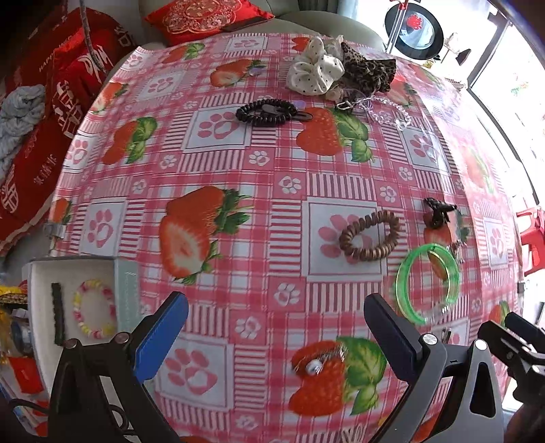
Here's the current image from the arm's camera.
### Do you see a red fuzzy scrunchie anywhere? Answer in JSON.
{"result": false}

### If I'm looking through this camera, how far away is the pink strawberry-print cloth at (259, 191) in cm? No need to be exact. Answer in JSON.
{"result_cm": 18}

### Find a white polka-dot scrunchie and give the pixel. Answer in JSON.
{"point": [313, 73]}

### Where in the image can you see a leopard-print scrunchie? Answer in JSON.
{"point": [368, 70]}

